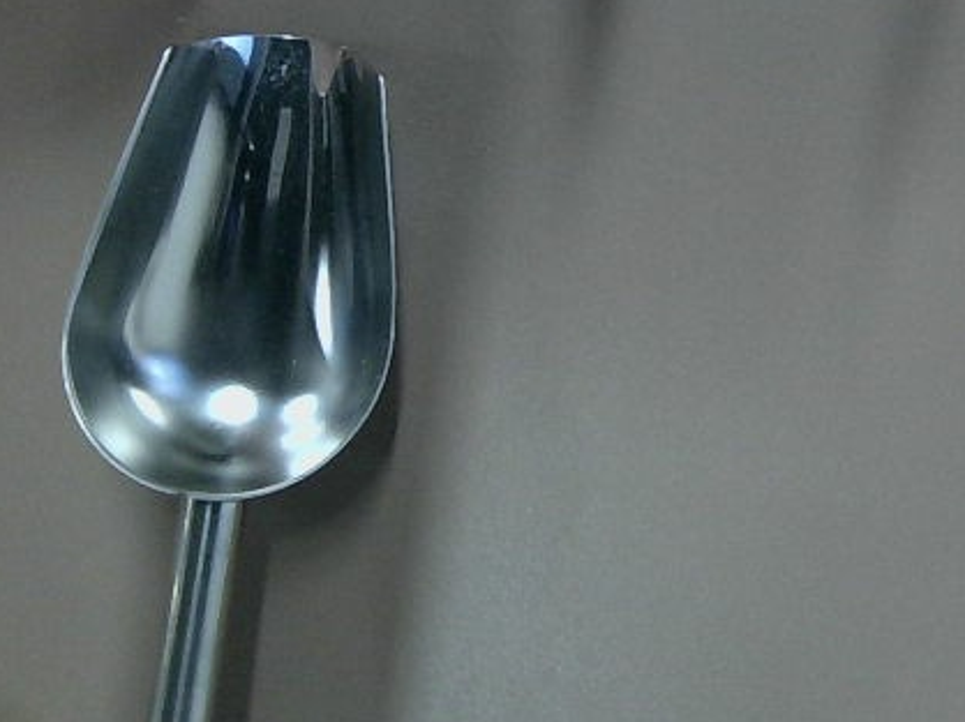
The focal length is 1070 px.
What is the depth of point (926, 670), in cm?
36.9
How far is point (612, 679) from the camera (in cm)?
36.6
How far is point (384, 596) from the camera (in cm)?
36.3
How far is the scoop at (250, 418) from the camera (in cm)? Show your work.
Real span: about 8.6 cm
Edge pixels: (75, 418), (370, 418)
Span in pixels = 370 - 75 = 295 px
Distance from the camera = focal length * real span / span in pixels = 1070 * 8.6 / 295 = 31.2 cm
